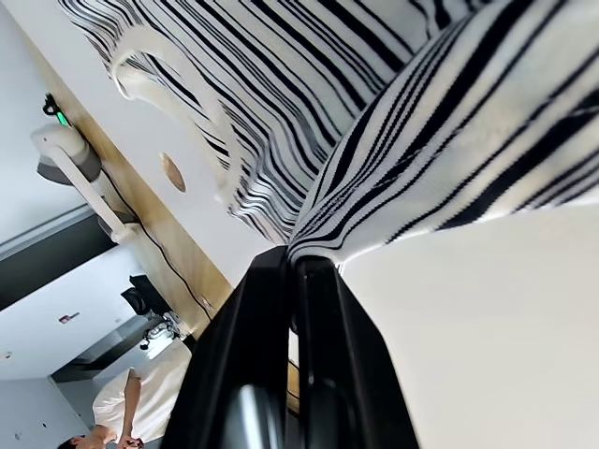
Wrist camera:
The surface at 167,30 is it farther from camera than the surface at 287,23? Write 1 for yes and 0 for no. 1
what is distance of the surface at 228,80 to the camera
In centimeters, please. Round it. 14 cm
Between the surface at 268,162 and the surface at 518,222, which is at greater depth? the surface at 268,162
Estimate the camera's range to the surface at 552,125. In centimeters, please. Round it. 6 cm
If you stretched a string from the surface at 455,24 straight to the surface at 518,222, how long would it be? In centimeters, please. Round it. 6 cm
